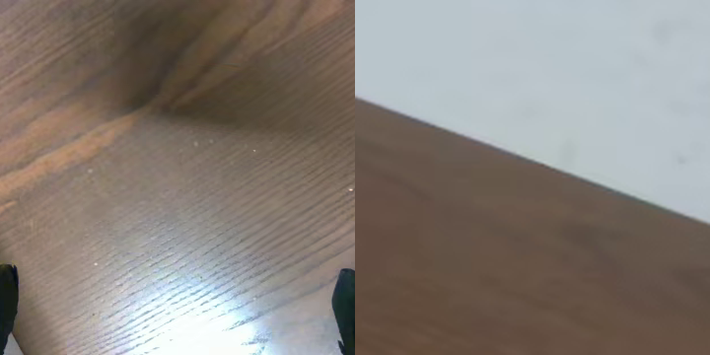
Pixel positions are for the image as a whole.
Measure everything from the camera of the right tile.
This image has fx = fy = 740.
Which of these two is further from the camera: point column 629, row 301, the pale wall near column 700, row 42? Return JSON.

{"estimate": "pale wall near column 700, row 42"}

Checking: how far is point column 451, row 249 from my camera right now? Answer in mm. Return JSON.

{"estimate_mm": 472}

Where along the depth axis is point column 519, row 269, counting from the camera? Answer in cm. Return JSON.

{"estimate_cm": 47.4}

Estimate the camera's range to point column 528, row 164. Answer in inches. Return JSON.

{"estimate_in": 24.6}

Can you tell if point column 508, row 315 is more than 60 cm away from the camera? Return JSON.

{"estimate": false}

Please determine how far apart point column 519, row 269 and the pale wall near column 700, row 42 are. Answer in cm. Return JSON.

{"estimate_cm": 23.3}

